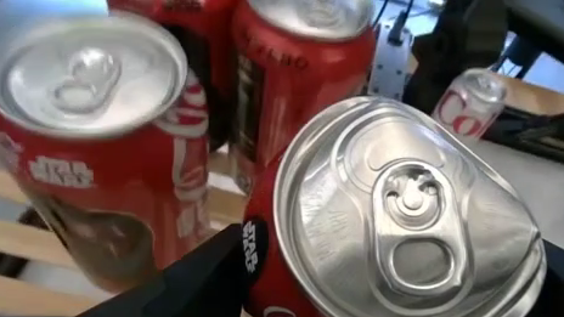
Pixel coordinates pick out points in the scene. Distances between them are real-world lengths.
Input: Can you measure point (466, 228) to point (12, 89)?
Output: 12.1 centimeters
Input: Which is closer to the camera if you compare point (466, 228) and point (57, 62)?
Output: point (466, 228)
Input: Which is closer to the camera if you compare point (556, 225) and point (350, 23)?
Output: point (350, 23)
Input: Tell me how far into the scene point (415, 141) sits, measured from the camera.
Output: 8.0 centimeters
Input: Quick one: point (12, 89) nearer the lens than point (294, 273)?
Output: no
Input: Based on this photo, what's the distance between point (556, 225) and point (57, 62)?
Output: 56.3 centimeters
